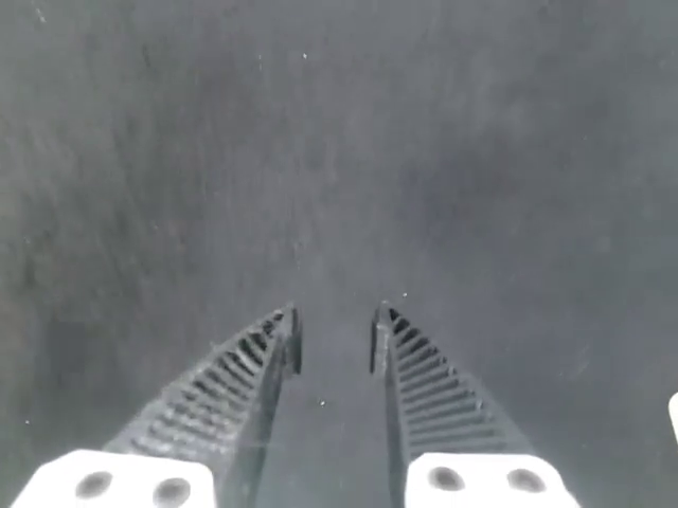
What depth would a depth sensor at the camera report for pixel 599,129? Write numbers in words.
Twenty-one centimetres
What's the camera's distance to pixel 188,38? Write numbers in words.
Twenty-one centimetres
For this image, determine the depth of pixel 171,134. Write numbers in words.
Twenty-one centimetres
